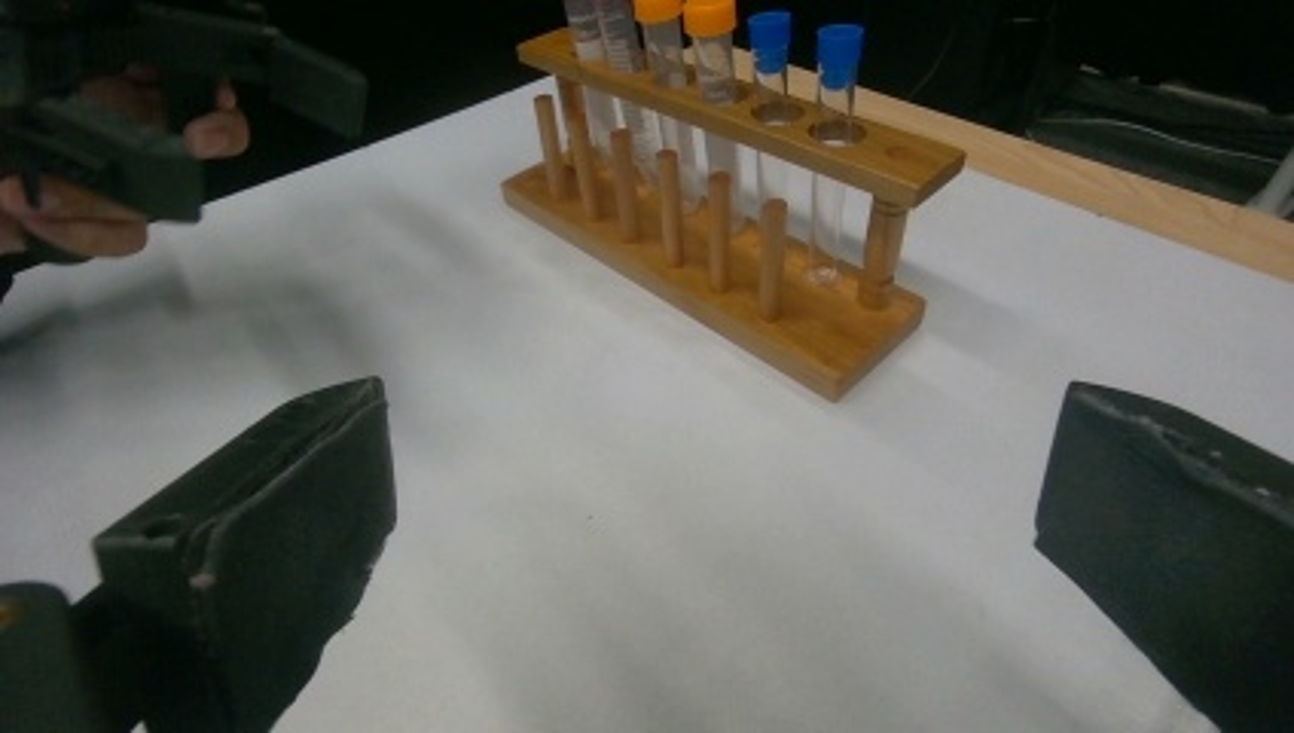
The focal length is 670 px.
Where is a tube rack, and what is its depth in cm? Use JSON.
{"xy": [819, 328], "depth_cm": 28.7}
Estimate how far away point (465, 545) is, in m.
0.239
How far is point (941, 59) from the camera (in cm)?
140.0
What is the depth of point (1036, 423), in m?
0.260
